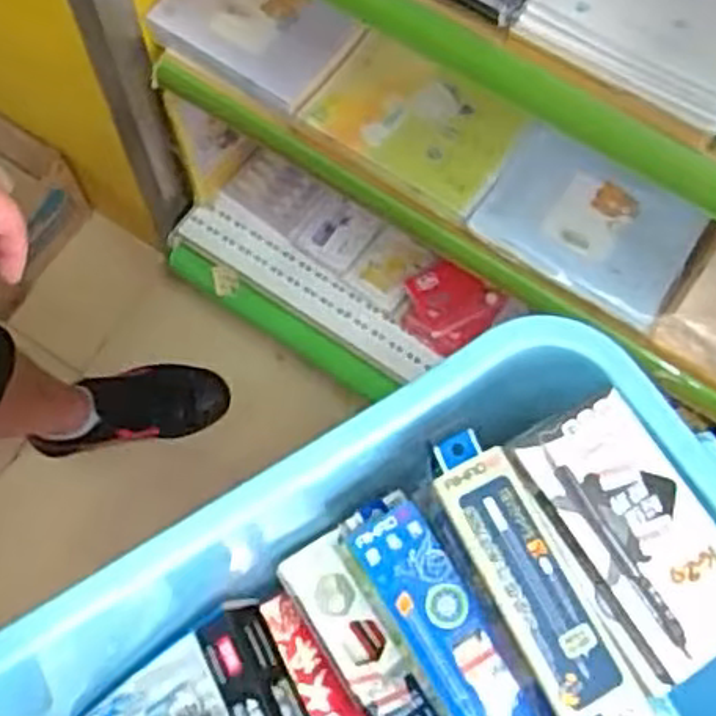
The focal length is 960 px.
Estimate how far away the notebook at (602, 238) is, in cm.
85.2
